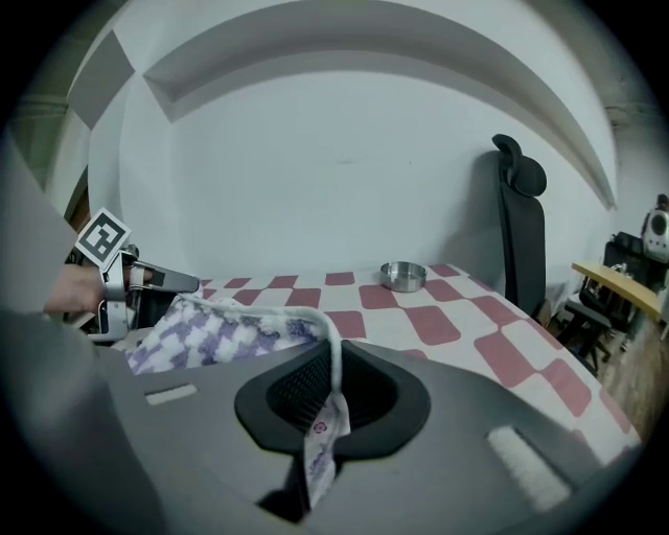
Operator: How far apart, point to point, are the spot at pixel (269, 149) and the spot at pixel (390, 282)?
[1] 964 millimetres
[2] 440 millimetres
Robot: 2
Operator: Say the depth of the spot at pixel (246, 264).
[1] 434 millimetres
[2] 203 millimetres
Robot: 1
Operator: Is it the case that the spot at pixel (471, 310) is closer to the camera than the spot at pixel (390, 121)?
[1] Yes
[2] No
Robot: 1
